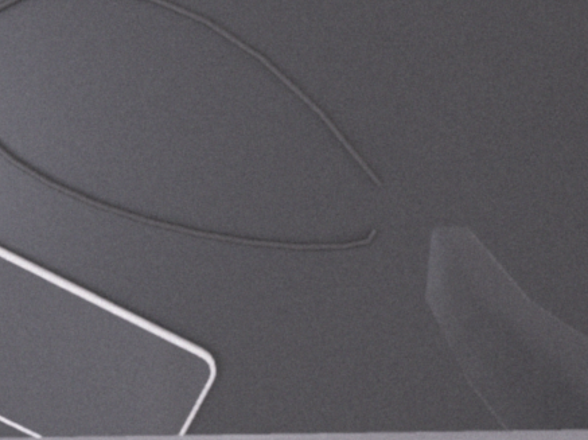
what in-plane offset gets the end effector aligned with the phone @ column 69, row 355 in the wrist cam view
6.9 cm to the left; 15.9 cm down.
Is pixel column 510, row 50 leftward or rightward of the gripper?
Right.
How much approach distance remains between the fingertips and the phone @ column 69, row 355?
~22.5 cm.
